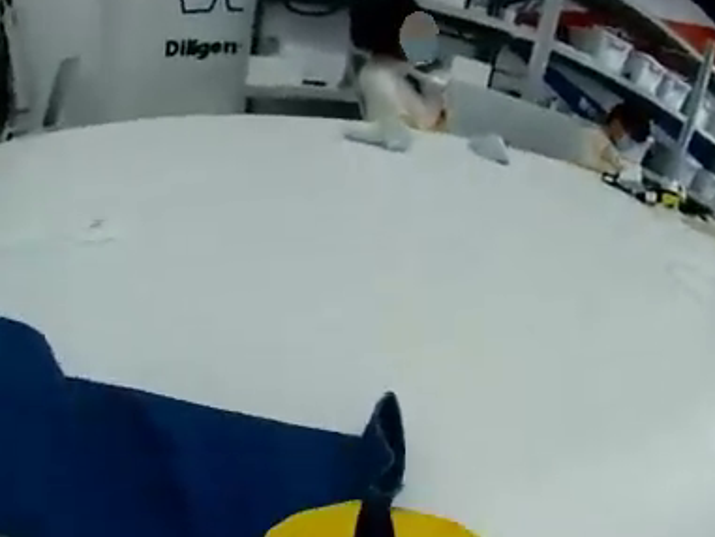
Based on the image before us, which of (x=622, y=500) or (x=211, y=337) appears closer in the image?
(x=622, y=500)

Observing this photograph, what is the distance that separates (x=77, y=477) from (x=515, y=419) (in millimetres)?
233

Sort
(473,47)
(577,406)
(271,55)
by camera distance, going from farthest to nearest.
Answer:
(473,47)
(271,55)
(577,406)

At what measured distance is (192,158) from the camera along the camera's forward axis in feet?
1.738

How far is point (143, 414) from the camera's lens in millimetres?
160

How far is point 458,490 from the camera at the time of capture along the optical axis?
161mm

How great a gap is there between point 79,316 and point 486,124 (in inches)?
40.16

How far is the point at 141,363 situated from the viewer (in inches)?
7.94

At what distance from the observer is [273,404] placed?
0.634 ft

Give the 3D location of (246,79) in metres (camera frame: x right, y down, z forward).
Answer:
(-0.517, -0.904, 1.672)

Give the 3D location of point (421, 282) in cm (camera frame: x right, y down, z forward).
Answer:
(5.1, 1.1, 31.5)

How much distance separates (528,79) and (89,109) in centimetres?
257.4

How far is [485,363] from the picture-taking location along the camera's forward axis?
24.2 cm

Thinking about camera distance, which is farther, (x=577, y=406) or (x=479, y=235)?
(x=479, y=235)

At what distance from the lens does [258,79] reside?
1.698 metres

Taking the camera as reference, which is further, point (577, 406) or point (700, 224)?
point (700, 224)

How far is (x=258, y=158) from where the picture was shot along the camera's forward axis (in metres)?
0.550

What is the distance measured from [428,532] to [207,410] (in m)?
0.126

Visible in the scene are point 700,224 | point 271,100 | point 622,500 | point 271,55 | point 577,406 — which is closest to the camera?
point 622,500

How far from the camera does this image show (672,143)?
89.79 inches

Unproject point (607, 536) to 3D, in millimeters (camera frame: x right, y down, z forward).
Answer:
(129, 131, 137)

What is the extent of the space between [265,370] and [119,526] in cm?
11.8

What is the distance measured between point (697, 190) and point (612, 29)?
1.573 m
